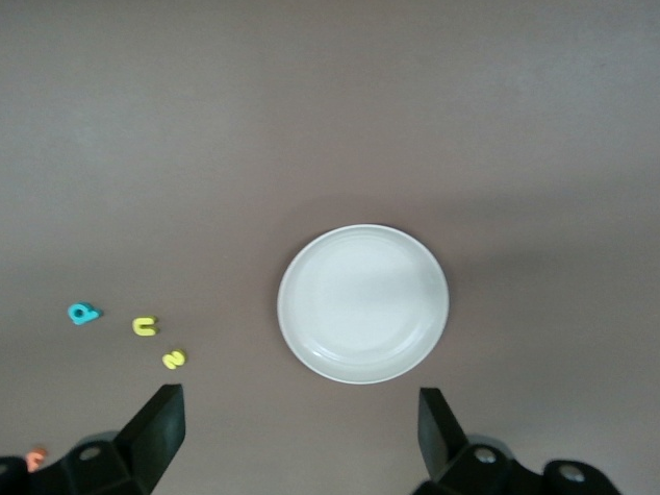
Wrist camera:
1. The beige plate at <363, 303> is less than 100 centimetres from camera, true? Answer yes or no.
yes
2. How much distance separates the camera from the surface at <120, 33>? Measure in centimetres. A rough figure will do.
around 42 centimetres
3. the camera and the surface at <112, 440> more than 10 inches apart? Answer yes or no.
no
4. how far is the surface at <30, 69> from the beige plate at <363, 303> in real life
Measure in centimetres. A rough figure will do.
around 44 centimetres
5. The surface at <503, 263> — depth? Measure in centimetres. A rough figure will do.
around 48 centimetres
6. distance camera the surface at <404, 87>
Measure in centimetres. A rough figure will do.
around 44 centimetres
